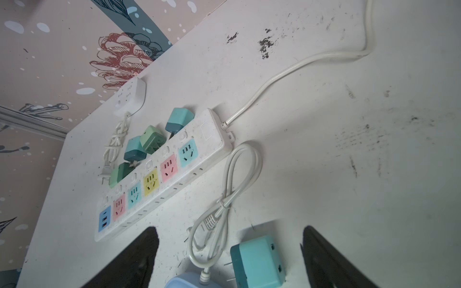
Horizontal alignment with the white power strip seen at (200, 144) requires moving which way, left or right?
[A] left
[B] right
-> [A]
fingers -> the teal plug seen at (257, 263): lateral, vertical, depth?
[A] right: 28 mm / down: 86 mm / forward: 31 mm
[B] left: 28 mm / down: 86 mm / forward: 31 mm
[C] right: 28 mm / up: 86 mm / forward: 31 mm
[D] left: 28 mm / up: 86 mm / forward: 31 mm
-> [A]
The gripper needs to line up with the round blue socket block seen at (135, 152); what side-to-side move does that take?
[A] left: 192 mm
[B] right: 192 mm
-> [A]
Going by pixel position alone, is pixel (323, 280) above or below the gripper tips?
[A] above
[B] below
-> [B]
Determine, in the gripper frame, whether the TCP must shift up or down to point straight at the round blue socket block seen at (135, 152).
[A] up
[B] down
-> [B]
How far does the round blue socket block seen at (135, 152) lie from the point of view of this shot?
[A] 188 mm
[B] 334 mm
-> [B]
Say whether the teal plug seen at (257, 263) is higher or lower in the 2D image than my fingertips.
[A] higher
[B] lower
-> [B]
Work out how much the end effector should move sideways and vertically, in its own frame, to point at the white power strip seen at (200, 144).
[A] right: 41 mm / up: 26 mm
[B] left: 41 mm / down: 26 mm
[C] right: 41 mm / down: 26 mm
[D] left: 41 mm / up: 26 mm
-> [B]
